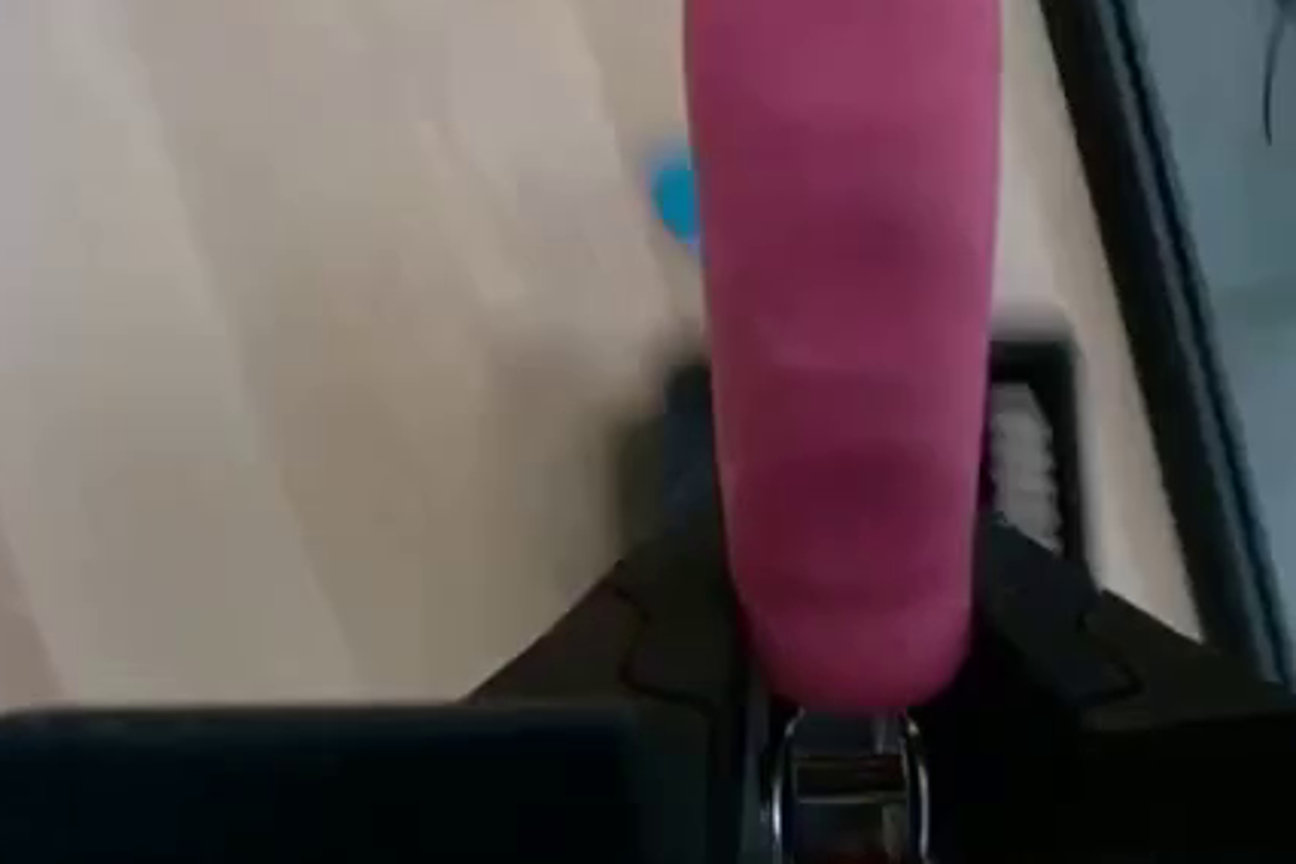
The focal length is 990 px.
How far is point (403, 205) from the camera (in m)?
0.211
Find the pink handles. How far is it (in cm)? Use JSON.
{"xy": [838, 603], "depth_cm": 6.6}
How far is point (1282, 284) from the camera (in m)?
1.882
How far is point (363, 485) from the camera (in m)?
0.204
